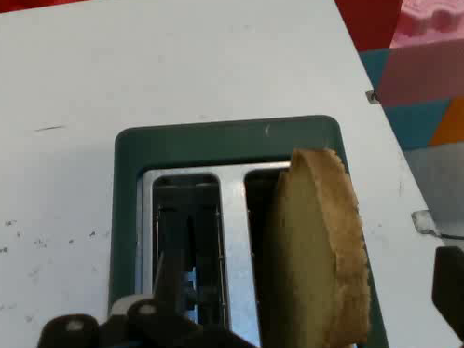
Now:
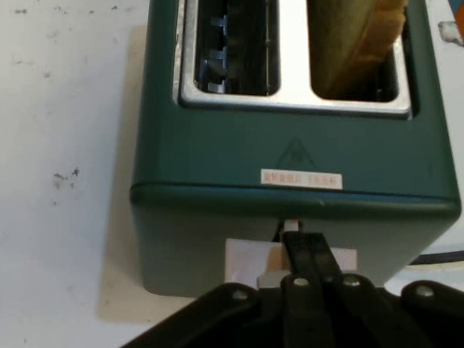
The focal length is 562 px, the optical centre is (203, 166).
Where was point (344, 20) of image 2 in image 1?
[299, 331]
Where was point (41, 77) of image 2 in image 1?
[24, 321]
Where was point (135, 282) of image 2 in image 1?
out of view
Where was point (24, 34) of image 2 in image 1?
[6, 275]
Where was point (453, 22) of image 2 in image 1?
[426, 211]
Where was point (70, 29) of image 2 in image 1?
[50, 263]
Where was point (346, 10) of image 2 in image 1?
[299, 322]
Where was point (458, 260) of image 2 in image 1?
out of view
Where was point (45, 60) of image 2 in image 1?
[26, 301]
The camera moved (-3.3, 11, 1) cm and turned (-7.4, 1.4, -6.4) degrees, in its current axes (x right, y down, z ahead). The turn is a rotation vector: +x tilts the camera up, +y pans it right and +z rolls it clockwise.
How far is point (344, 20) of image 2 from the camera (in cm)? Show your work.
In image 1: (299, 331)
Lens distortion: small
Corrected for the turn = (299, 331) rotated by (7.4, -1.4, 6.4) degrees = (268, 263)
Shift in y = 263 - 20 = 243 px
Pixels from centre = 263 - 166 = 97 px
Depth = (focal length * move down - pixels from centre * move ahead) / shift = (562 * 11 - 97 * 1) / 243 = (6182 - 97) / 243 = 6085 / 243 = 25.0 cm
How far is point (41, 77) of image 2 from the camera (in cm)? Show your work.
In image 1: (24, 321)
Lens distortion: small
Corrected for the turn = (24, 321) rotated by (7.4, -1.4, 6.4) degrees = (1, 225)
Shift in y = 225 - 77 = 148 px
Pixels from centre = 225 - 166 = 59 px
Depth = (focal length * move down - pixels from centre * move ahead) / shift = (562 * 11 - 59 * 1) / 148 = (6182 - 59) / 148 = 6123 / 148 = 41.4 cm
